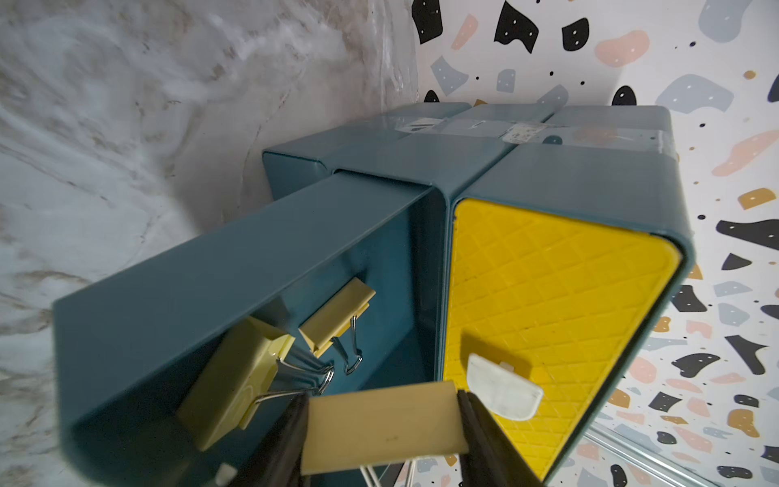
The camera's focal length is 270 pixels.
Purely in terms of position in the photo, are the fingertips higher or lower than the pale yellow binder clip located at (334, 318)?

lower

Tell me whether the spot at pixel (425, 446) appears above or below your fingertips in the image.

below

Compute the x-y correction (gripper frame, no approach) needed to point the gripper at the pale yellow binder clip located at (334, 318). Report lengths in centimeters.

3.3 centimetres to the left, then 2.9 centimetres down

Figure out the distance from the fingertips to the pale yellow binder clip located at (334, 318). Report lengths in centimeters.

9.2 centimetres

